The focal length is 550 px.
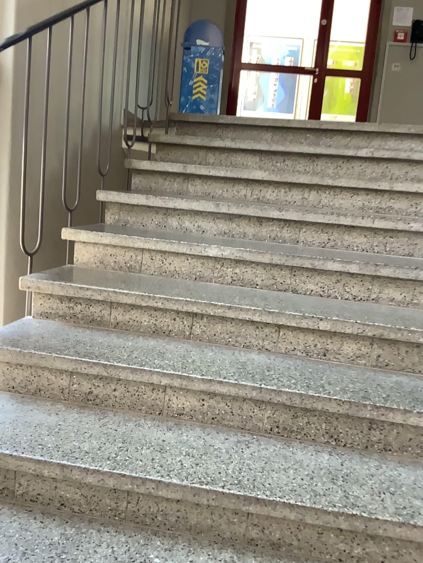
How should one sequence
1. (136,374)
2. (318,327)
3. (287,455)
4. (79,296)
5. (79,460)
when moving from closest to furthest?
(79,460), (287,455), (136,374), (318,327), (79,296)

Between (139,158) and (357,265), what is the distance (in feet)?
4.59

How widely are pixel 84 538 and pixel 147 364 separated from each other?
1.73 ft

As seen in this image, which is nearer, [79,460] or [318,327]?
[79,460]

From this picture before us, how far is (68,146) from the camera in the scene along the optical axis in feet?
8.08

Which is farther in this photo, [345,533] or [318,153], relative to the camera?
[318,153]

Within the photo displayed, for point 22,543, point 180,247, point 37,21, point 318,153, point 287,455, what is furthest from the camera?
point 318,153

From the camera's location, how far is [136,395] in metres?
1.71

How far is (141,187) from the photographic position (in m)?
2.80

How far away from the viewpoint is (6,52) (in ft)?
7.00

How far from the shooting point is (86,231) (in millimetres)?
2317

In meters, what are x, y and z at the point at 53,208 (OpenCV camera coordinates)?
(-0.66, -0.30, 2.30)

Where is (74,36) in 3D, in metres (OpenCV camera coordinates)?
(-0.69, -1.23, 2.77)

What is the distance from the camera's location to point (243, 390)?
5.34 feet

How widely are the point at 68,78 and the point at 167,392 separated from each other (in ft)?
5.74

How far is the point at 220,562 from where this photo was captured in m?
1.33

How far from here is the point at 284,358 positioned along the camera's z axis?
1.85 meters

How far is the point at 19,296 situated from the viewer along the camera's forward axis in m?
2.06

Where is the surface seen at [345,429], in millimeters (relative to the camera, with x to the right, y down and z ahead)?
(386, 428, 1612)

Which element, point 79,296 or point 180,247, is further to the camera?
point 180,247

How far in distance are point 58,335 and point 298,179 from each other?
141 cm

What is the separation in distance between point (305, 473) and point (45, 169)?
1559 mm

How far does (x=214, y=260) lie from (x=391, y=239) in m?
0.74
